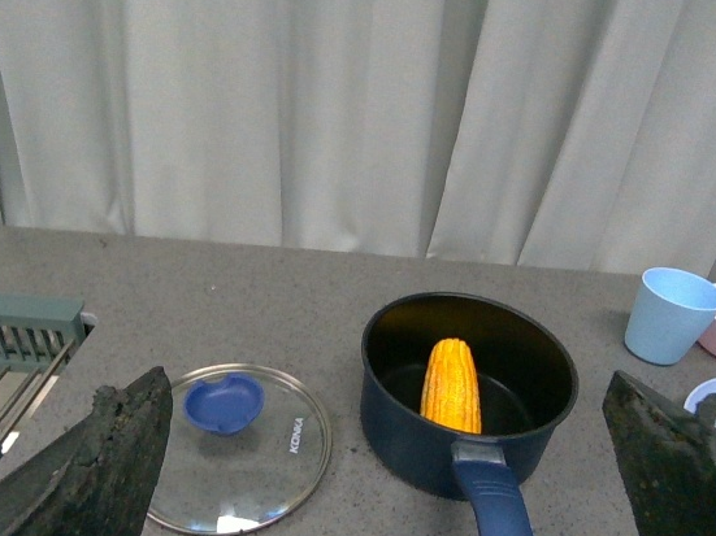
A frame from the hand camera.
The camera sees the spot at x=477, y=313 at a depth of 0.486 meters.
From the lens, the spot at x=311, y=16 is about 0.566 meters away.
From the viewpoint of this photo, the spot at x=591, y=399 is 0.510 meters away.
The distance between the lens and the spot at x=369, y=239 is 0.700 meters.
